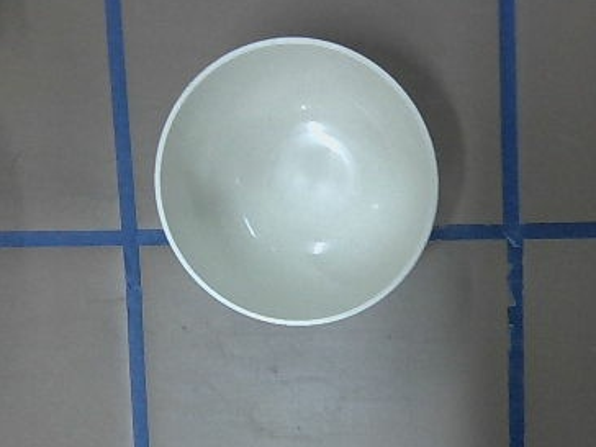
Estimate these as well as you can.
> Give the depth of the spot at <115, 79> relative to the camera. No need to be exact.
~0.48 metres.
> Quick one: depth of the spot at <190, 164>? No need to be exact.
~0.44 metres.
> 0.67 metres — is the spot at <421, 397> closer than that to the camera?
Yep.
> Please report the distance between the lens and the spot at <577, 85>. No need to be exact.
~0.44 metres.
> Depth of the spot at <197, 195> from the viewer? No need to be exact.
~0.45 metres.
> distance from the spot at <421, 397> to the spot at <115, 79>? No need to be exact.
~0.27 metres.
> What's the range from the camera to the spot at <279, 107>? No need to be exact.
~0.45 metres.
